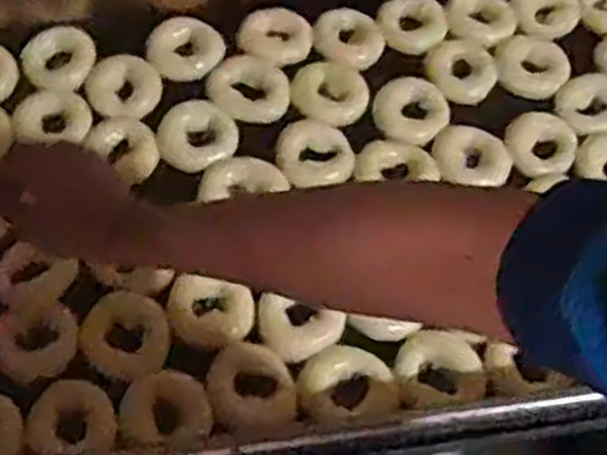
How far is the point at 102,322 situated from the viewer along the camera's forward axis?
790 millimetres

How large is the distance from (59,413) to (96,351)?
0.061 m

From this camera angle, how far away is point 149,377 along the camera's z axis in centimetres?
77.4

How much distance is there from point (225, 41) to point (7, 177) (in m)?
0.330

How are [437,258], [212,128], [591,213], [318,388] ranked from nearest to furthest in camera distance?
[591,213], [437,258], [318,388], [212,128]

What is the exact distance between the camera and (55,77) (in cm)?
90.3

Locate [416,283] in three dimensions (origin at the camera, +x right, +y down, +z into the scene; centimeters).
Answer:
(6.4, 3.1, 52.7)

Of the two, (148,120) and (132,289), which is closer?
(132,289)

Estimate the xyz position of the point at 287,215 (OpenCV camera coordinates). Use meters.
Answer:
(-0.011, -0.008, 0.565)

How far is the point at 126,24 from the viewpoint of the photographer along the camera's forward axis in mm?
921

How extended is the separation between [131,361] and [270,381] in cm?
12.1

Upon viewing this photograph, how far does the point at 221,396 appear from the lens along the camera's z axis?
0.776 m

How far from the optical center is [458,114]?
922 mm

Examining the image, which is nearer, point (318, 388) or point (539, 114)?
point (318, 388)

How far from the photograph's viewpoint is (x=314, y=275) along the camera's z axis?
0.568 m

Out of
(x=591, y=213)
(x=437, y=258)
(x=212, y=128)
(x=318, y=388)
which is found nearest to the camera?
(x=591, y=213)

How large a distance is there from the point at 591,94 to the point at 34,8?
0.571 m

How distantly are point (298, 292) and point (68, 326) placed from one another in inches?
11.15

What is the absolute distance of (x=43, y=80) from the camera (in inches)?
34.42

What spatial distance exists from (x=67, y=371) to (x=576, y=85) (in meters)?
0.576

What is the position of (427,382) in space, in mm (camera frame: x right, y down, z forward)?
(105, 133, 801)

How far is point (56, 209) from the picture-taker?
0.649 metres

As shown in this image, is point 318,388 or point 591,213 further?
point 318,388
